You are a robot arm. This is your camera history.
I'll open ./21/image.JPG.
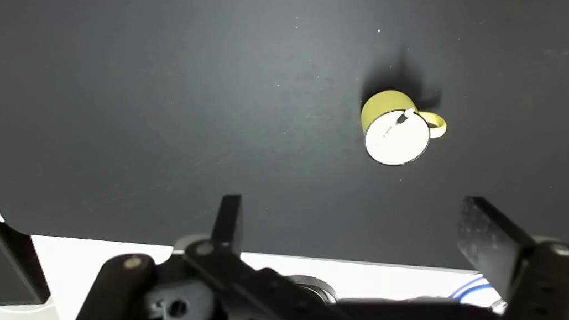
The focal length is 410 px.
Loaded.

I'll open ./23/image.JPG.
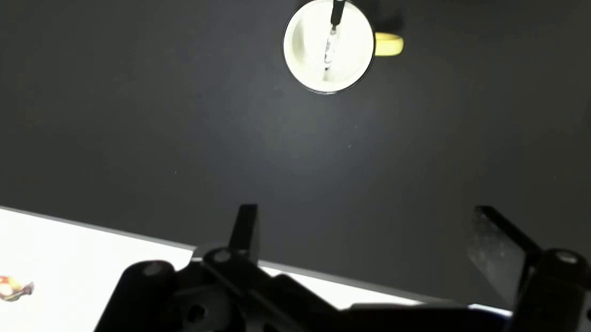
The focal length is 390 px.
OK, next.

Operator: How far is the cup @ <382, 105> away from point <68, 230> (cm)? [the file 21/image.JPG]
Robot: Roughly 68.8 centimeters
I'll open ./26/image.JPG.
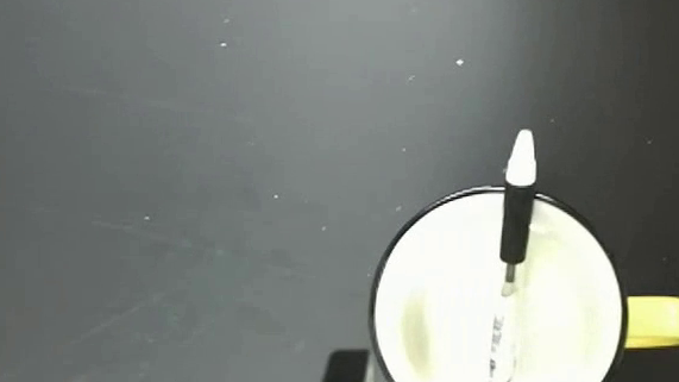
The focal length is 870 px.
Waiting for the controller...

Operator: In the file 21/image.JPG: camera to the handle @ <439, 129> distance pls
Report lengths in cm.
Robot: Roughly 61.1 centimeters
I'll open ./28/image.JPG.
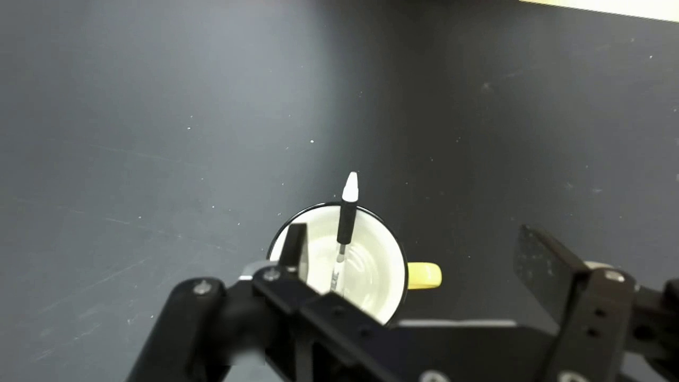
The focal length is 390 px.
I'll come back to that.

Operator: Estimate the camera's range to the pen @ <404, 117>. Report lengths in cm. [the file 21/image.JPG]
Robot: Roughly 58.4 centimeters
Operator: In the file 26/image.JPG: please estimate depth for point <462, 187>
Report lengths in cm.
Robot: Roughly 41.9 centimeters
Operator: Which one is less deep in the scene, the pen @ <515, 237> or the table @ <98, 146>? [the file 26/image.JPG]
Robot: The pen
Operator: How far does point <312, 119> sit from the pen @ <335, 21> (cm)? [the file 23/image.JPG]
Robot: Roughly 15.8 centimeters
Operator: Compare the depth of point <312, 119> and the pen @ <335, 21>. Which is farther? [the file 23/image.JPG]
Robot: Point <312, 119>
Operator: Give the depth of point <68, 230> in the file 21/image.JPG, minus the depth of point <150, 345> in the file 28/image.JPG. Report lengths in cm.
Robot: 76.3 centimeters
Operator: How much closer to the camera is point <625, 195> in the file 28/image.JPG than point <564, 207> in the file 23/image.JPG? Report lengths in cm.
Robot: 16.3 centimeters
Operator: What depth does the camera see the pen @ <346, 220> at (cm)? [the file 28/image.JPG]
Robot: Roughly 26.6 centimeters
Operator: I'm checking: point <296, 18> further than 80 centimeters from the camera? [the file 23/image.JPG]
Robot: No
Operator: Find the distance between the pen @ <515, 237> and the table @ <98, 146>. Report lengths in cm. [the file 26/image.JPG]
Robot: Roughly 23.6 centimeters
